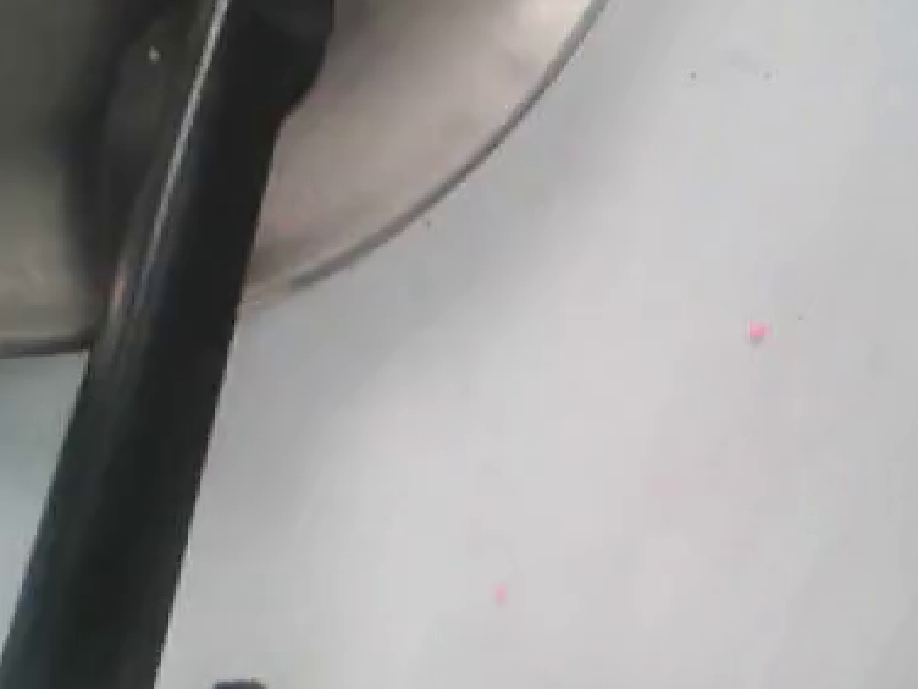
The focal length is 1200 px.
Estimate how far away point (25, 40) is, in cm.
18.2
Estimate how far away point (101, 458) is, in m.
0.176
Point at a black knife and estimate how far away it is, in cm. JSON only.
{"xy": [145, 404], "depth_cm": 17.8}
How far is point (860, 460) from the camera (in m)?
0.379
